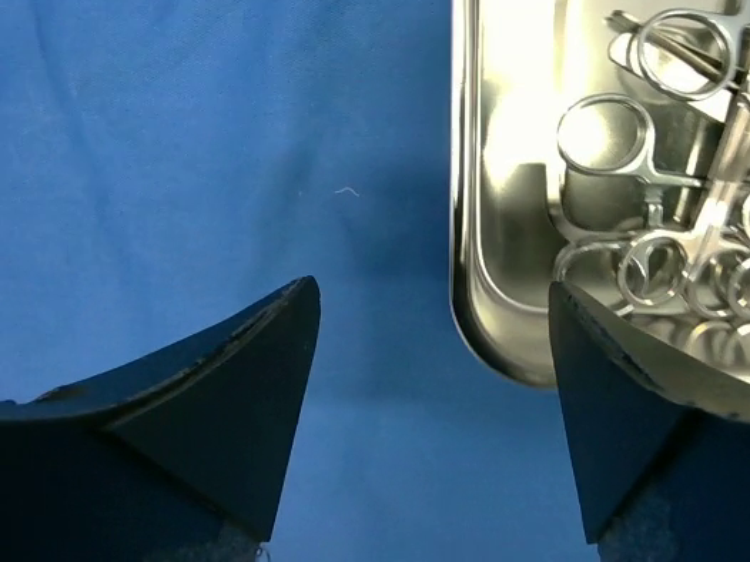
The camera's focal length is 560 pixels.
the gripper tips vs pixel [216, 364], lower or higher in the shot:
Higher.
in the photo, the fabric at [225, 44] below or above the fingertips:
Above.
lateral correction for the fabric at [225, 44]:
Left.
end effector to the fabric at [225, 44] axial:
3.3 in.
